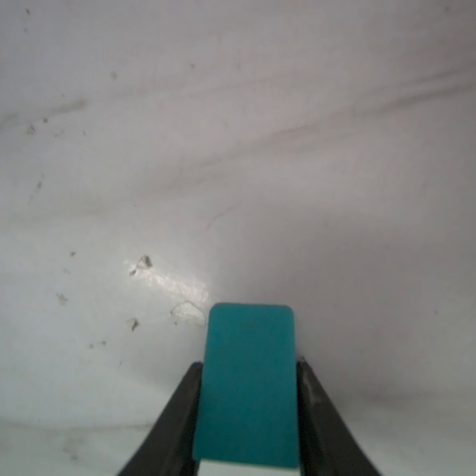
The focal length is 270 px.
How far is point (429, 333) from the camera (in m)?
0.09
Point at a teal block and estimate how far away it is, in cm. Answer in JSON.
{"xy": [247, 425], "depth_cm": 7.6}
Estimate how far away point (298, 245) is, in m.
0.09
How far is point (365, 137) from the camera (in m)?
0.08
